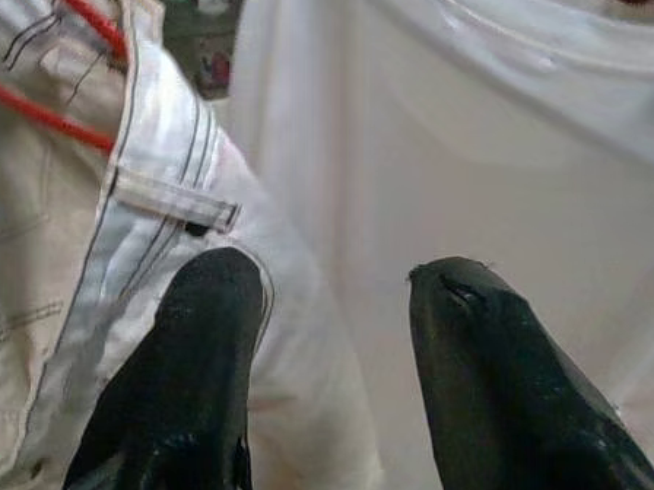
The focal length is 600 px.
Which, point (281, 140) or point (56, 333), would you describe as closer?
point (56, 333)

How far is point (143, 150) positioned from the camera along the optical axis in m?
0.20

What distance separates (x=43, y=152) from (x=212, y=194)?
0.16 meters

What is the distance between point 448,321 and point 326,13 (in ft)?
1.14

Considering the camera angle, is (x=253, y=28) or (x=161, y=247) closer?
(x=161, y=247)

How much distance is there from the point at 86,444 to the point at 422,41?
350 millimetres

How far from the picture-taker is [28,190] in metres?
0.34

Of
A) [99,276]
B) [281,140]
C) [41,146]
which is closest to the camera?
[99,276]

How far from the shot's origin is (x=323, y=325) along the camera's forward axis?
28.6 cm

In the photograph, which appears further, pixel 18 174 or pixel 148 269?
pixel 18 174

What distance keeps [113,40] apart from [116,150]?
0.180ft

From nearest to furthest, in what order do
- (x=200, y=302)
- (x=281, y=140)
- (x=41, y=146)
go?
1. (x=200, y=302)
2. (x=41, y=146)
3. (x=281, y=140)

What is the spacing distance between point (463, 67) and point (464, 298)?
319mm

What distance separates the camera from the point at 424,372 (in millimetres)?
95

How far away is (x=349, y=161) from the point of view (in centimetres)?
44.4

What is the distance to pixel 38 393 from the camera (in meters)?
0.23

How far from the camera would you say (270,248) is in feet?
0.81

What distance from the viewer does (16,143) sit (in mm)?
320

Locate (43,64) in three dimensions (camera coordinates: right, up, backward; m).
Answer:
(-0.129, 0.082, -0.260)

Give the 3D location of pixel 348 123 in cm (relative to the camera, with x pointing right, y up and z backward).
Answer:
(1.5, 8.8, -42.8)

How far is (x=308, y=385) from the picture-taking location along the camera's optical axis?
303 millimetres

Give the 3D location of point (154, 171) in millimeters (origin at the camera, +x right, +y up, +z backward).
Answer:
(-61, 26, -206)

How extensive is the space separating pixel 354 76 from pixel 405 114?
4.4 centimetres
